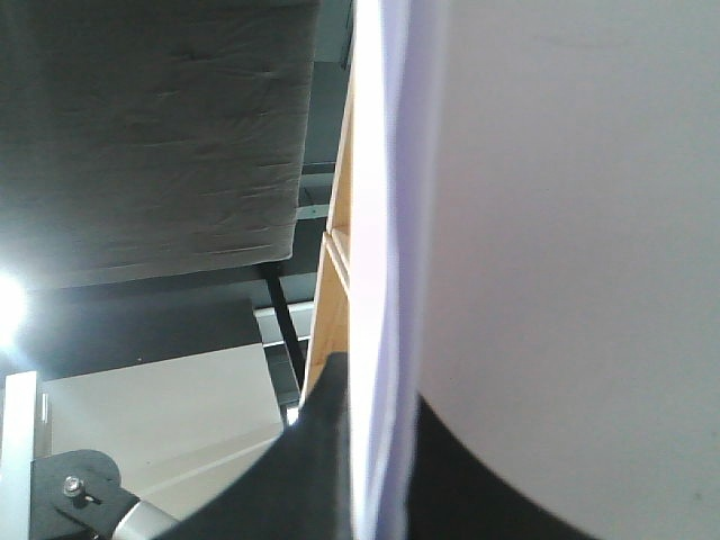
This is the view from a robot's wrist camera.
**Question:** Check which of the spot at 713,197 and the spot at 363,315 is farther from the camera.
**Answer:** The spot at 713,197.

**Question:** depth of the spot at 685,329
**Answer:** About 21.5 cm.

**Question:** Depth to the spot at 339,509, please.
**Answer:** About 6.4 cm.

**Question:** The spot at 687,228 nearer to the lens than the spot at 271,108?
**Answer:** Yes.

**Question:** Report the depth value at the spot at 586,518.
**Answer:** About 22.9 cm.

